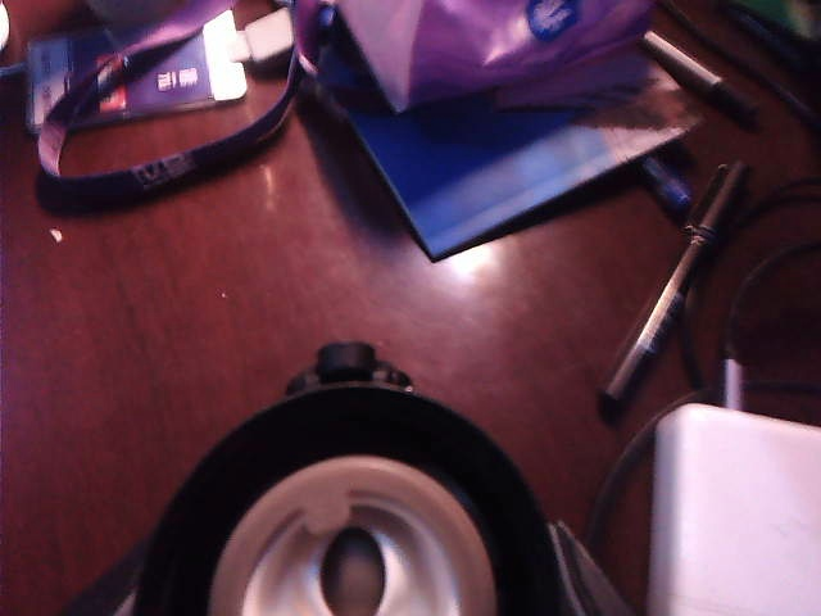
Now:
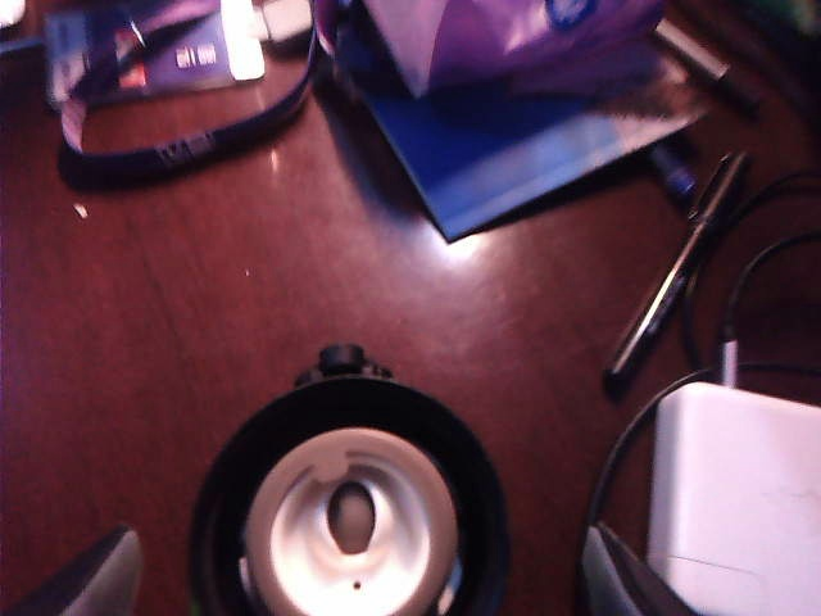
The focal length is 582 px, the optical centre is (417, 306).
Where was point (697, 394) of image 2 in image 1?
[698, 417]
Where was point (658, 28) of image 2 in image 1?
[647, 38]
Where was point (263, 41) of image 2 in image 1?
[245, 62]
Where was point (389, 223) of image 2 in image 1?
[371, 242]
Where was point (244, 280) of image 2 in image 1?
[220, 302]
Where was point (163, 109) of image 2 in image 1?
[143, 132]
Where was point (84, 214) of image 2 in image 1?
[59, 239]
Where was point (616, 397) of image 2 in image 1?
[612, 419]
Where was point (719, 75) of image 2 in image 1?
[712, 84]
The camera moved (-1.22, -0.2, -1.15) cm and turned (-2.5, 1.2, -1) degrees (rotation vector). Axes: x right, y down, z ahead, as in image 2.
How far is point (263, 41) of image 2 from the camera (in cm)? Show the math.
In image 1: (245, 62)
Lens distortion: small
With the camera's turn undone = (245, 62) rotated by (2.5, -1.2, 1) degrees = (233, 27)
Disparity in x = 233 - 263 = -30 px
Pixels from centre = 233 - 417 = -184 px
Depth = (focal length × move right - pixels from centre × move ahead) / disparity = (582 × (-1.22) - (-184) × (-1.15)) / (-30) = (-710.04 - 211.6) / (-30) = -921.64 / (-30) = 30.7 cm
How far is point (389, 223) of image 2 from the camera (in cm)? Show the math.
In image 1: (371, 242)
Lens distortion: small
With the camera's turn undone = (371, 242) rotated by (2.5, -1.2, 1) degrees = (360, 215)
Disparity in x = 360 - 389 = -29 px
Pixels from centre = 360 - 417 = -57 px
Depth = (focal length × move right - pixels from centre × move ahead) / disparity = (582 × (-1.22) - (-57) × (-1.15)) / (-29) = (-710.04 - 65.55) / (-29) = -775.59 / (-29) = 26.7 cm
